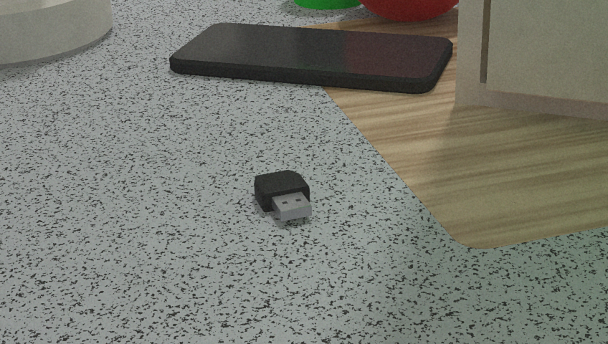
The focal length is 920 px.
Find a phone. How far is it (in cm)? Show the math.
Position in the image: (316, 57)
Endpoints: (179, 48), (444, 66)
Size in the image = √((444 − 179)² + (66 − 48)²) = 266 px
True size ≈ 14.3 cm
Depth = focal length × true size / size in the image = 920 × 14.3 / 266 = 49.5 cm
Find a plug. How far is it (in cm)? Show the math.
Position in the image: (283, 194)
Endpoints: (256, 200), (309, 191)
Size in the image = √((309 − 256)² + (200 − 191)²) = 54 px
True size ≈ 2.0 cm
Depth = focal length × true size / size in the image = 920 × 2.0 / 54 = 34.1 cm
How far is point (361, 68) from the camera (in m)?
0.46
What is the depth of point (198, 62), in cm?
48.0
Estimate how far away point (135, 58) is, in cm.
51.3
